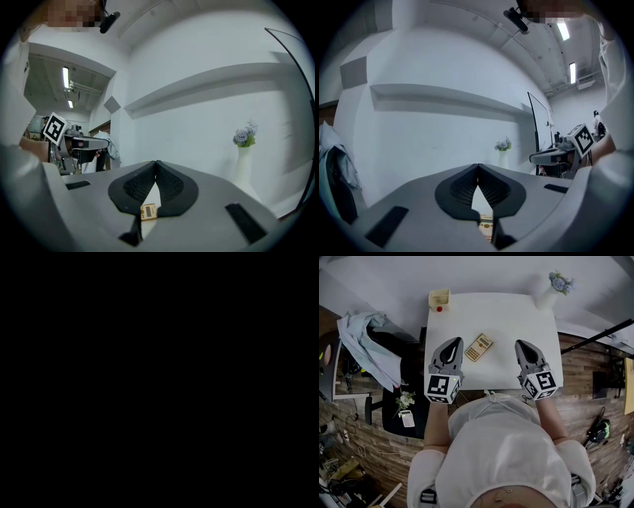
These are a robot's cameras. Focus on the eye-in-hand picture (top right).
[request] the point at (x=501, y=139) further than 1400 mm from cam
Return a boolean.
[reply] false
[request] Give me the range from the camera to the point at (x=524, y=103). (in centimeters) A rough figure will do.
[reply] 109 cm
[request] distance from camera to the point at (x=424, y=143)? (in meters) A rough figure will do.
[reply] 0.50 m
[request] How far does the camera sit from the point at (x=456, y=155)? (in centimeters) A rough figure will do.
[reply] 60 cm
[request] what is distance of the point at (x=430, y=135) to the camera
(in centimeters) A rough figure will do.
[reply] 54 cm
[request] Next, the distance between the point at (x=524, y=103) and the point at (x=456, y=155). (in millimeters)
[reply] 1252 mm
